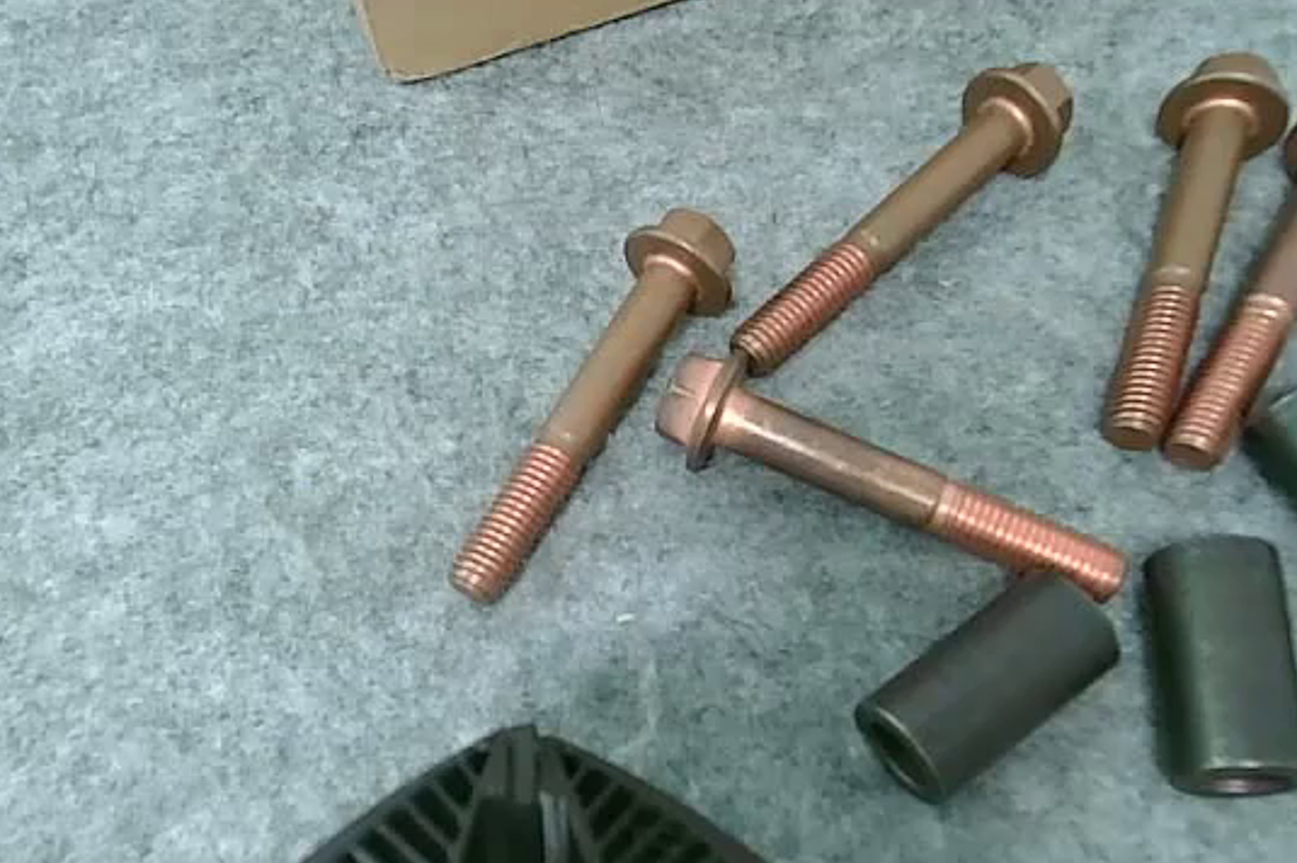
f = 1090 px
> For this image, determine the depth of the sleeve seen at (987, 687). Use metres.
approximately 0.150 m
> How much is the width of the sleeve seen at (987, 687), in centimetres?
approximately 1.7 cm
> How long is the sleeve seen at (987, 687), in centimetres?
approximately 3.7 cm
